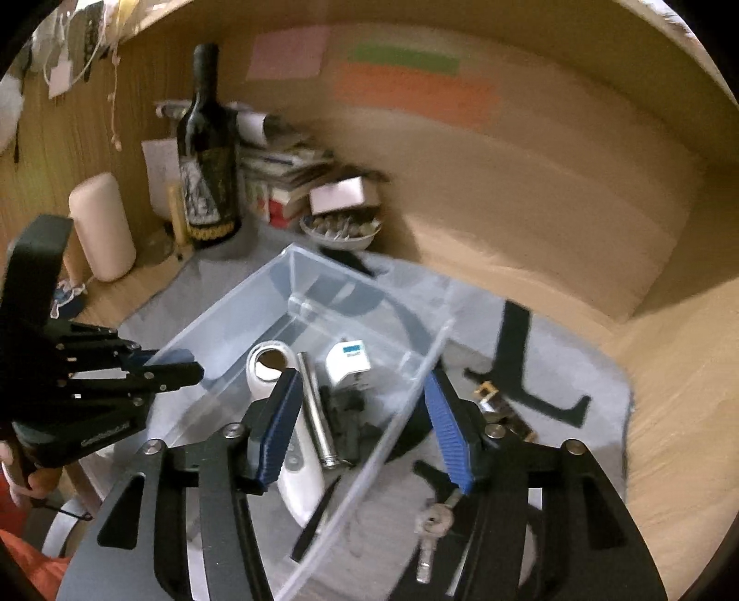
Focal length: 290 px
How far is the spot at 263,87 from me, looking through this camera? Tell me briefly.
The spot at 263,87 sits about 34.5cm away.

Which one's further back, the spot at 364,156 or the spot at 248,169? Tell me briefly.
The spot at 364,156 is the farther one.

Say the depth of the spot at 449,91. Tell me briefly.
25.9cm or so.

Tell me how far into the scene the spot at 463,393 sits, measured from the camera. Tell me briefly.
Estimated at 25.3cm.

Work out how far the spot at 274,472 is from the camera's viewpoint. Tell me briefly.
That's 7.0cm.

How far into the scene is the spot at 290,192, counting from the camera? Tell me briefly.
Close to 32.9cm.

